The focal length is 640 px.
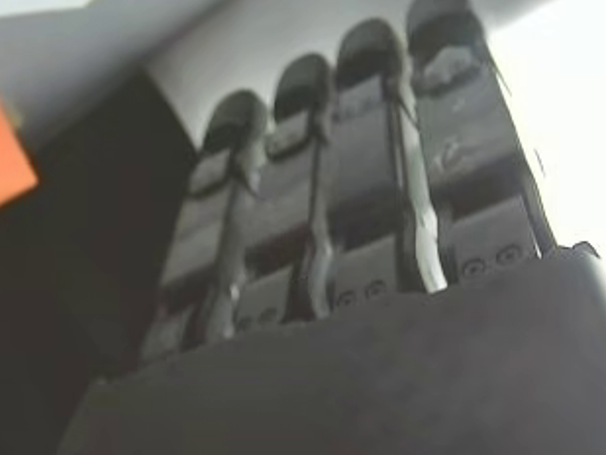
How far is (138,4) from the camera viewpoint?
1.127 feet

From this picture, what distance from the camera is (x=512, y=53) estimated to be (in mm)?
378

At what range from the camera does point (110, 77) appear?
474 mm

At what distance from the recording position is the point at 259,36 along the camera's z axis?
0.430m

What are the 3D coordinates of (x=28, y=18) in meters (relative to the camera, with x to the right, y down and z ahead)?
(-0.122, -0.093, 0.276)

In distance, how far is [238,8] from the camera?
43.3 cm

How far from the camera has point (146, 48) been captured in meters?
0.442

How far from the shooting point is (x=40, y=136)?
54.7 cm

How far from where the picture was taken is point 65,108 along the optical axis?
496mm

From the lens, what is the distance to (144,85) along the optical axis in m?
0.512
